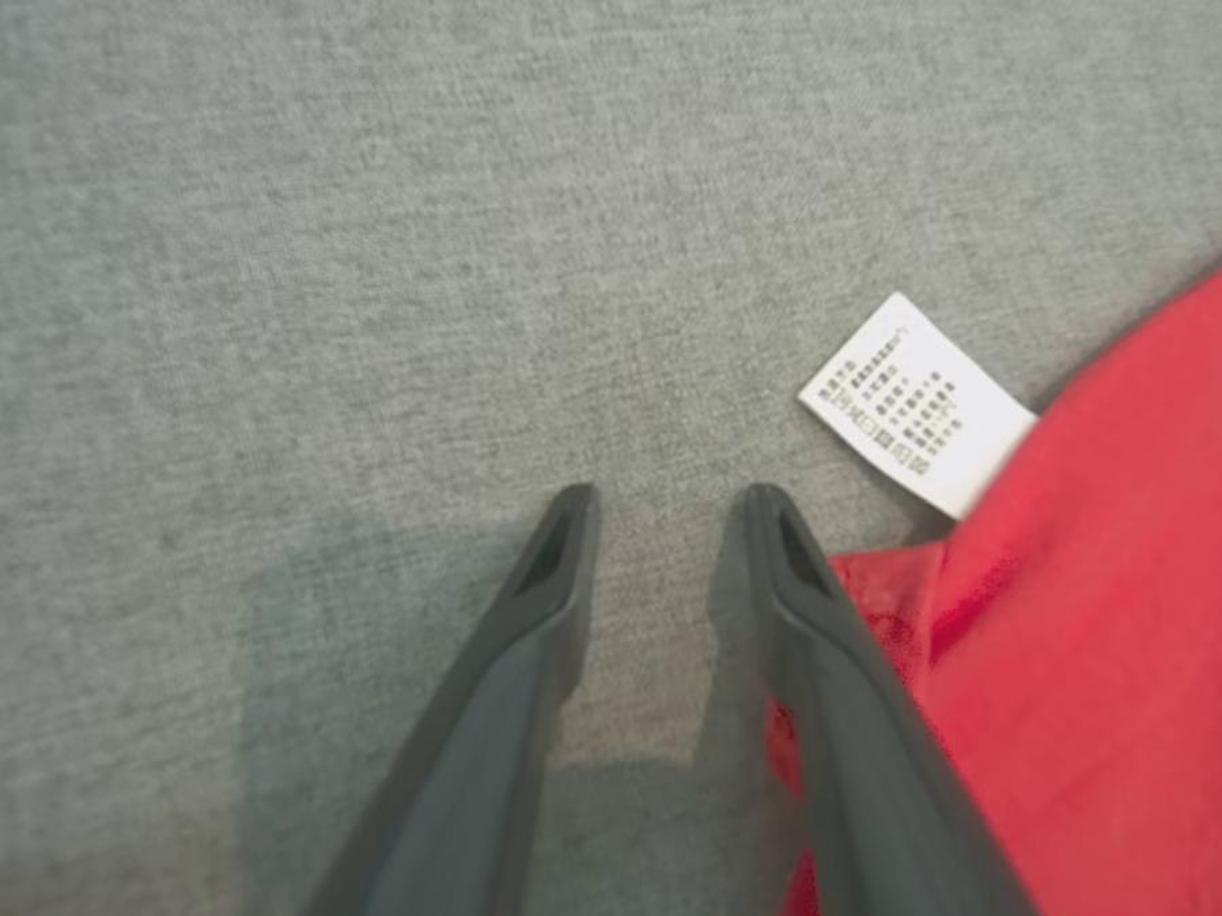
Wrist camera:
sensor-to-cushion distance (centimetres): 8.3
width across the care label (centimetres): 3.4
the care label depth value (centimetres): 10.8
